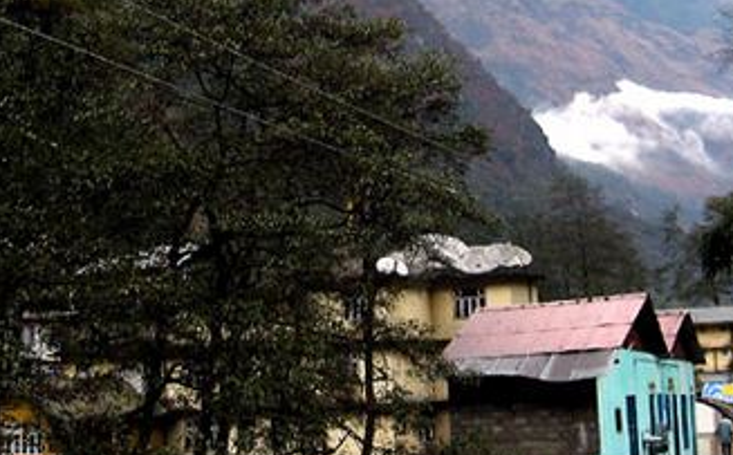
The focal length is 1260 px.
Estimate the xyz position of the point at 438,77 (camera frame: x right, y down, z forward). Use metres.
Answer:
(1.73, -3.61, 30.20)

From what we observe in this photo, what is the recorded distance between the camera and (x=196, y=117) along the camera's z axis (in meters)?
26.3

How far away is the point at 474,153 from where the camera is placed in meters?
32.2

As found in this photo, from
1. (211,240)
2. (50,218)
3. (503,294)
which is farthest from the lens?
(503,294)

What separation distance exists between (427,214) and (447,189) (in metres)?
0.73

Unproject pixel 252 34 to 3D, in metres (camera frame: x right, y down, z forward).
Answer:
(-2.28, -3.87, 25.48)

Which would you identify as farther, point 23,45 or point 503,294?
point 503,294

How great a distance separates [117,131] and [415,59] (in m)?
10.6

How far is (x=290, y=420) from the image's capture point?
23366mm

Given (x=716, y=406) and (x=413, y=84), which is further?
(x=716, y=406)

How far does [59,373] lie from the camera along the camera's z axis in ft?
67.1

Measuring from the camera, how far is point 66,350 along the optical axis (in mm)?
20860

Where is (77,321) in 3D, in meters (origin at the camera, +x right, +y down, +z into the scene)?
(-4.63, 1.51, 20.62)

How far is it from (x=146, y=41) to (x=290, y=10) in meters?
3.45

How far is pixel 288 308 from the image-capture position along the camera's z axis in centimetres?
2444

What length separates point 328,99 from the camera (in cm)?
2623

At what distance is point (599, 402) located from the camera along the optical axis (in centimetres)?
3838

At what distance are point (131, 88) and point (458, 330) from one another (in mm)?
25983

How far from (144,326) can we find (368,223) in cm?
726

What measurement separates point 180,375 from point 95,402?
10.1 feet

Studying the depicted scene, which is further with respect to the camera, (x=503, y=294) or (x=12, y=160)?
(x=503, y=294)

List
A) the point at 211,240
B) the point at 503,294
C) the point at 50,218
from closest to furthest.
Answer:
the point at 50,218 → the point at 211,240 → the point at 503,294

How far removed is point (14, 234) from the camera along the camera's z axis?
19725 millimetres
